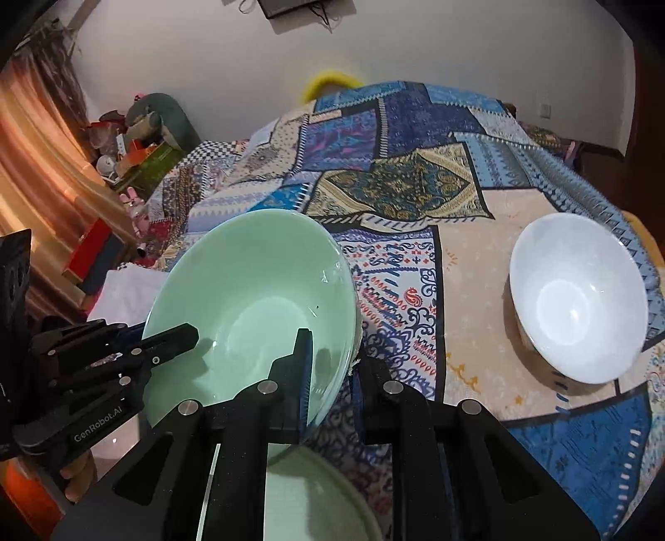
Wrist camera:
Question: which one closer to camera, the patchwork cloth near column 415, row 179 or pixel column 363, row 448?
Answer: pixel column 363, row 448

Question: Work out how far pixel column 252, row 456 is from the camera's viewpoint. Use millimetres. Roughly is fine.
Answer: 49 millimetres

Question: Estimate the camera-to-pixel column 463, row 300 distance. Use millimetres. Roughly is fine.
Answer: 189 millimetres

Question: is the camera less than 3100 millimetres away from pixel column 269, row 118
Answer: yes

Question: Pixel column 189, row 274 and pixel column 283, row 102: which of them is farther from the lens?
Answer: pixel column 283, row 102

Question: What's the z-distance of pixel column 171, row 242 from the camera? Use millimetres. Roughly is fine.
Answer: 746 millimetres

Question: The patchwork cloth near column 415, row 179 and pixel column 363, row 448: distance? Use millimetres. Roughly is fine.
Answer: 344 millimetres

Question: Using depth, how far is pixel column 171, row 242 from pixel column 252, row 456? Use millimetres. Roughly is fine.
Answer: 873 millimetres

